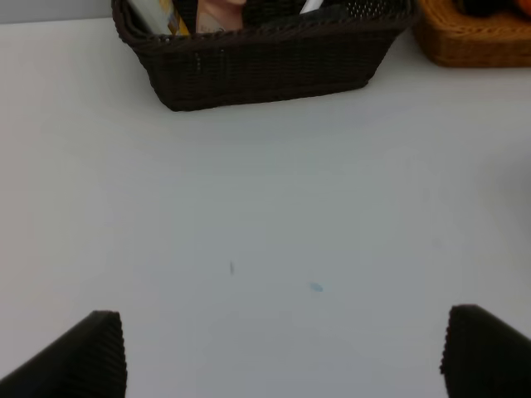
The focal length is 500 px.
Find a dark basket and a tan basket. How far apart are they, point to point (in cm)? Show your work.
Dark basket: pixel (265, 70), depth ≈ 40.2 cm
Tan basket: pixel (473, 49), depth ≈ 45.8 cm
Difference in the image plane ≈ 18.9 cm
Depth difference = 45.8 - 40.2 = 5.6 cm
Straight-line distance = √(difference in the image plane² + depth difference²) = √(18.9² + 5.6²) = 19.7 cm
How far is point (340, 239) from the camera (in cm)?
35.5
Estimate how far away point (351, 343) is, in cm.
30.5
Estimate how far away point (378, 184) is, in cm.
39.1
